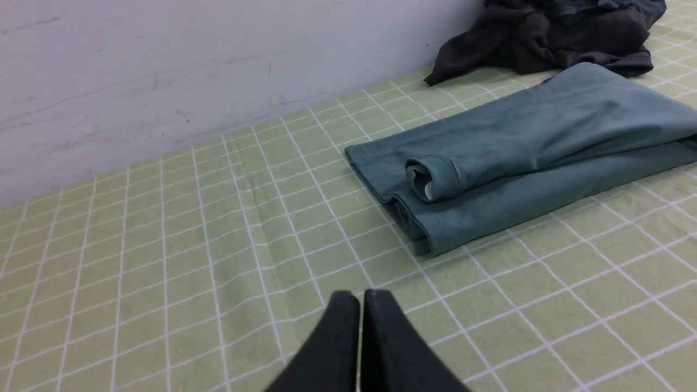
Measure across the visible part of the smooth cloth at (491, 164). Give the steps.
Real size ≈ 32.7 cm
Opposite edges: (383, 204), (673, 100)
Apparent size = sqrt((673 - 383)^2 + (204 - 100)^2) = 308 px
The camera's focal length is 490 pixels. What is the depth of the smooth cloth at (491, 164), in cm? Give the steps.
Distance = focal length * real size / apparent size = 490 * 32.7 / 308 = 52.0 cm
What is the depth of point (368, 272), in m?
0.471
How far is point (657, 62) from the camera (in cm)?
70.0
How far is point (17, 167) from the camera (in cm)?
71.3
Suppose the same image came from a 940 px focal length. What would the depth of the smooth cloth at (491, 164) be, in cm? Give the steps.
Distance = focal length * real size / apparent size = 940 * 32.7 / 308 = 99.8 cm
